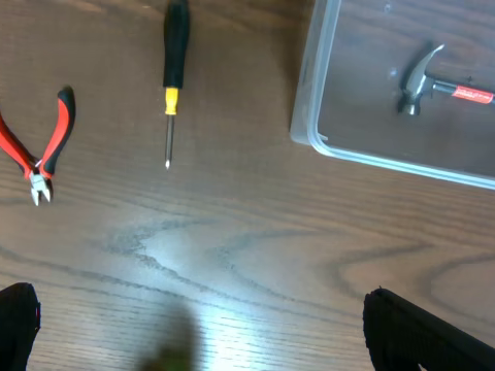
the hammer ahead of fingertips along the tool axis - 0.25m.
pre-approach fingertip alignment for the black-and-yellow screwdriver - Left by 0.02m, up by 0.07m.
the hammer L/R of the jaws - Right.
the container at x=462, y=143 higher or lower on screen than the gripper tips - Higher.
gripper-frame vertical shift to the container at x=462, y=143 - Down by 0.03m.
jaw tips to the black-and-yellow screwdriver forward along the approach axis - 0.27m.
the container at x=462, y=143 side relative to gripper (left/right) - Right.
